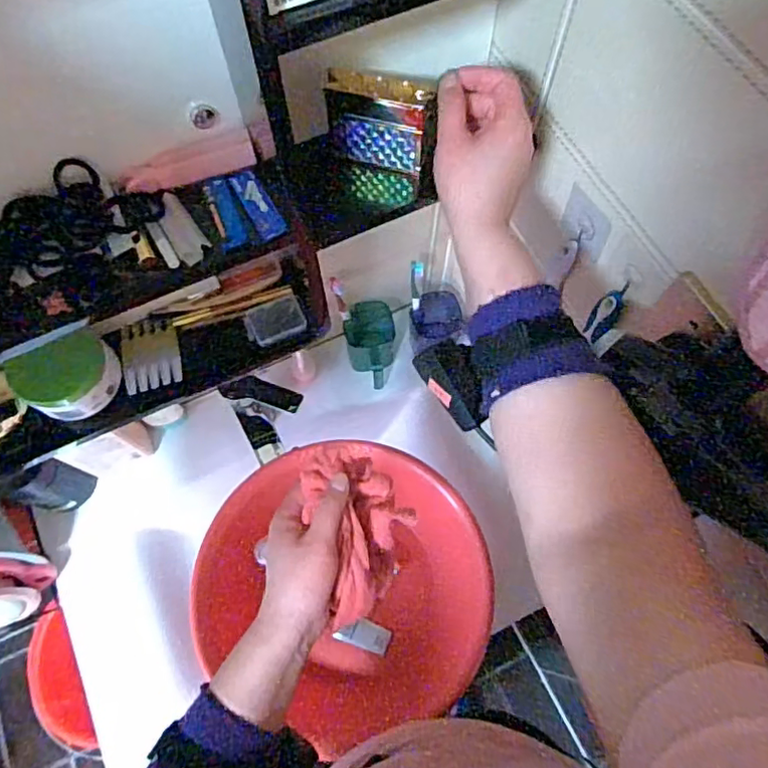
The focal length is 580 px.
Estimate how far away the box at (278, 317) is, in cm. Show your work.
Edge pixels: (247, 334), (303, 312)
Physical span ≈ 6.7 cm
Span in pixels = √((303 - 247)² + (334 - 312)²) = 60 px
Distance from the camera = focal length × physical span / span in pixels = 580 × 6.7 / 60 = 64.8 cm
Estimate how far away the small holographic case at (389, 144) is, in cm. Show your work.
Edge pixels: (385, 72), (385, 211)
Physical span ≈ 12.1 cm
Span in pixels = 211 - 72 = 139 px
Distance from the camera = focal length × physical span / span in pixels = 580 × 12.1 / 139 = 50.5 cm
